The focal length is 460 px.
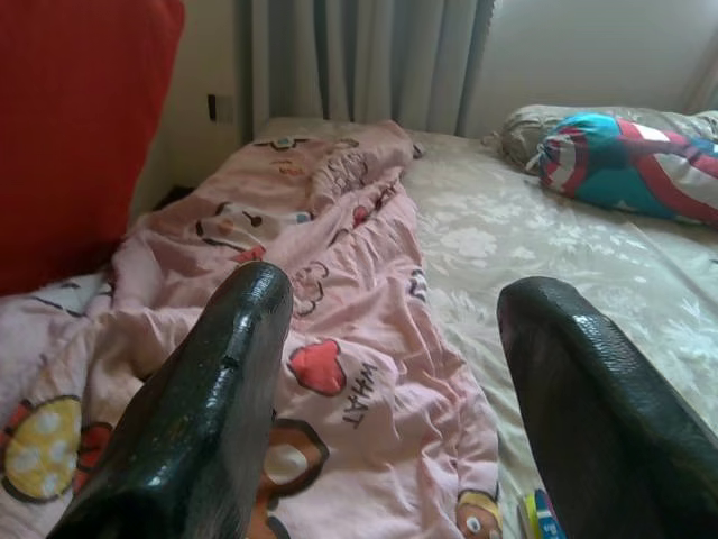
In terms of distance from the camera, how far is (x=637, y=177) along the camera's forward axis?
1025 mm

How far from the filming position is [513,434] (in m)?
0.514

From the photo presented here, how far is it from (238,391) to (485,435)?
0.473m

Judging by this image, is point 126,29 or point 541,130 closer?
point 126,29

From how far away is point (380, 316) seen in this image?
0.603 m

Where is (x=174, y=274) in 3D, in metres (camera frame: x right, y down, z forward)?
(-0.276, 0.009, 0.659)

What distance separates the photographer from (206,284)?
608 millimetres

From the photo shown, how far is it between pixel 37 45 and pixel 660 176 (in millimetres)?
1148

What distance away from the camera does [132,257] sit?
66.2 cm

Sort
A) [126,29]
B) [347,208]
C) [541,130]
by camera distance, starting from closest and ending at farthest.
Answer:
[126,29]
[347,208]
[541,130]

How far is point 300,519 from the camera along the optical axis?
1.284ft

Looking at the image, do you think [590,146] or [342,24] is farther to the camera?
[342,24]

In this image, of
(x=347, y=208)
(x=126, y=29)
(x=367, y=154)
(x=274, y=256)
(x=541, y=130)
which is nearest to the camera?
(x=126, y=29)

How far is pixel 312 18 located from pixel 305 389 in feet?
4.006

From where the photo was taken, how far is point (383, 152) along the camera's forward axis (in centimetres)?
102.1

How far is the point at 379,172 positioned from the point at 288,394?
0.672 m

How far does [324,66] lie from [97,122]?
1.006 metres

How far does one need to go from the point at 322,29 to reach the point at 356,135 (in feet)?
1.584

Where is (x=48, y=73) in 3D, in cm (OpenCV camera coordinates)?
(-31.1, -19.3, 44.1)

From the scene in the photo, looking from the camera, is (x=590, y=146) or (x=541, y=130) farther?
(x=541, y=130)

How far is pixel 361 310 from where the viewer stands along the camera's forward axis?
612mm

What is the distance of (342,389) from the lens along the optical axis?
454mm

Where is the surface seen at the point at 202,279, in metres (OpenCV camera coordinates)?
(-0.219, 0.015, 0.615)
